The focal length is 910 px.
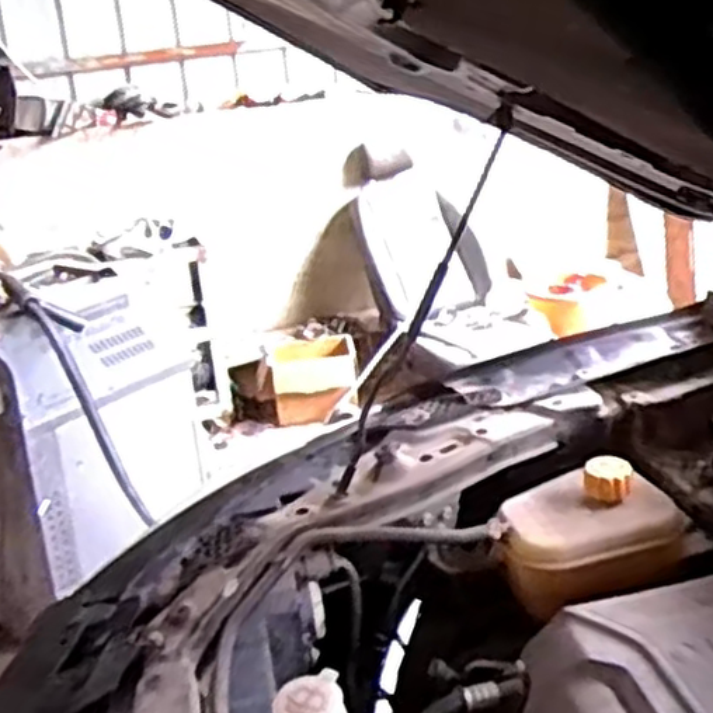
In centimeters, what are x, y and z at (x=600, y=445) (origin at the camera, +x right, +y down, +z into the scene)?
(29.0, 10.2, 110.0)

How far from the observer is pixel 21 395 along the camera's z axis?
84.56 inches

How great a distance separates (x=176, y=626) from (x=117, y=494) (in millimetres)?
1639

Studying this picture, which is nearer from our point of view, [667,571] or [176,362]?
[667,571]

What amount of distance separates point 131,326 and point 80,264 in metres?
0.218

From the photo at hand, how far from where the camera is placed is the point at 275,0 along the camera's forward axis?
0.785 m

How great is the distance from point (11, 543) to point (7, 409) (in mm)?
423

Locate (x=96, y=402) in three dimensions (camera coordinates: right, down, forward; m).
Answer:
(-0.632, 0.103, 2.274)

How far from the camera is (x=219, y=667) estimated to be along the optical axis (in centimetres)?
88.4

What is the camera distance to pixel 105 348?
227.4 cm

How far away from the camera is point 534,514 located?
100.7 centimetres

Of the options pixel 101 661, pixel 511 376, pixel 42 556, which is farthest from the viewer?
pixel 42 556

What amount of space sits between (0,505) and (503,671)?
1800 millimetres

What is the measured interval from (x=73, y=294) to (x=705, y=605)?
1.799m

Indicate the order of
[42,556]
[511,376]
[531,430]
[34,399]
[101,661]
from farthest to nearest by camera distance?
1. [42,556]
2. [34,399]
3. [511,376]
4. [531,430]
5. [101,661]

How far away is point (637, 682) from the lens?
808 mm

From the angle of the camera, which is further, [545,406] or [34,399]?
[34,399]

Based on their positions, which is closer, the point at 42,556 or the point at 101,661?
the point at 101,661

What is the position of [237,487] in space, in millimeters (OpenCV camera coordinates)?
(-134, 145, 1077)

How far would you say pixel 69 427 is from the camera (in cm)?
224.8

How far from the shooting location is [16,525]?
2.383 metres

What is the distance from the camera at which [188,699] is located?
0.830 m

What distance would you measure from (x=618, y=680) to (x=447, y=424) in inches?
14.55
